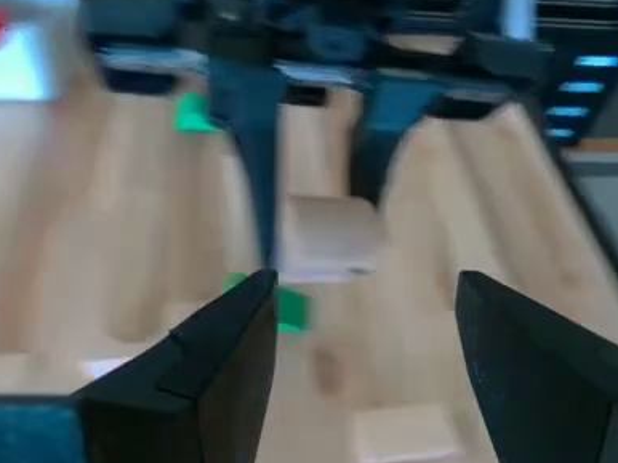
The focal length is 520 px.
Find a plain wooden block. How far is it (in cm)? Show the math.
Location: (405, 433)
Edges: (352, 441), (454, 428)
Size in pixels = sqrt((454 - 352)**2 + (441 - 428)**2) = 103 px
Actual size ~ 6.3 cm
Distance = focal length * actual size / size in pixels = 520 * 6.3 / 103 = 31.8 cm
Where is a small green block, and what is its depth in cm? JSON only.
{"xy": [191, 106], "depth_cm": 48.2}
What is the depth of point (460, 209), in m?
0.457
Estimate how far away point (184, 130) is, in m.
0.477
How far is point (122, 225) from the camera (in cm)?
40.3
